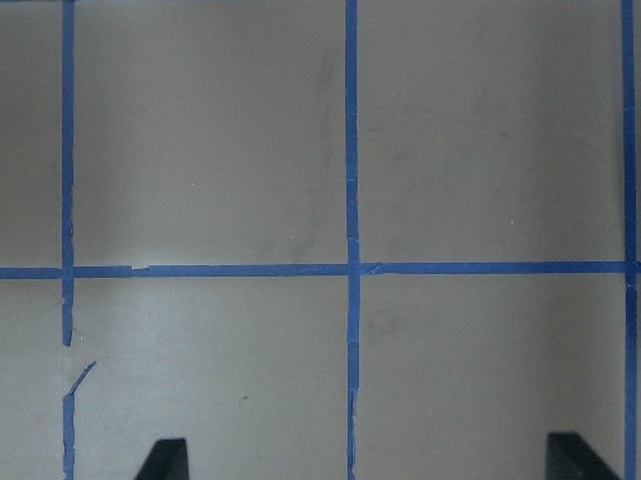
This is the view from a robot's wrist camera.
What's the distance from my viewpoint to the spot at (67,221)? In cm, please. 50.7
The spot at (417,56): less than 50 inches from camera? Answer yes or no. yes
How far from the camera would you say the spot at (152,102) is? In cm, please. 50.4
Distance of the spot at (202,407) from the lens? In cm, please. 50.8
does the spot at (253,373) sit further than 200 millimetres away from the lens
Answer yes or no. yes
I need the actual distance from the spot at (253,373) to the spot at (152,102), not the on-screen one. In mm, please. 250
